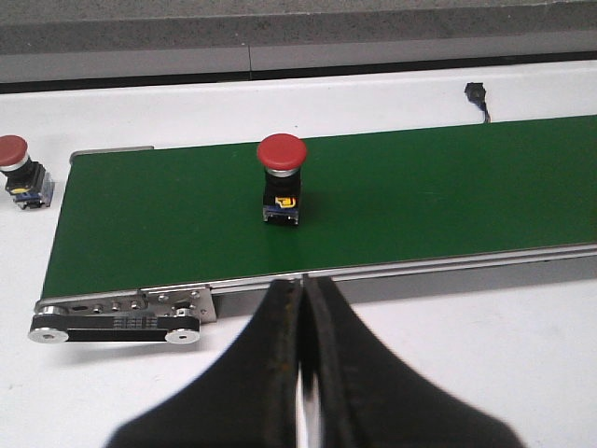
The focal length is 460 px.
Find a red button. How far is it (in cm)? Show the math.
Location: (281, 151)
Opposite edges: (257, 152), (306, 152)
Size in the image = 306 − 257 = 49 px
Actual size ≈ 3.6 cm
Distance = focal length × actual size ÷ size in the image = 460 × 3.6 ÷ 49 = 33.8 cm
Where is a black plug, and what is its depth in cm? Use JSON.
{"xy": [476, 92], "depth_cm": 59.0}
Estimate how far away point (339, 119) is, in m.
0.571
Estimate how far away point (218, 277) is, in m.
0.363
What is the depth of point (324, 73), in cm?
62.3
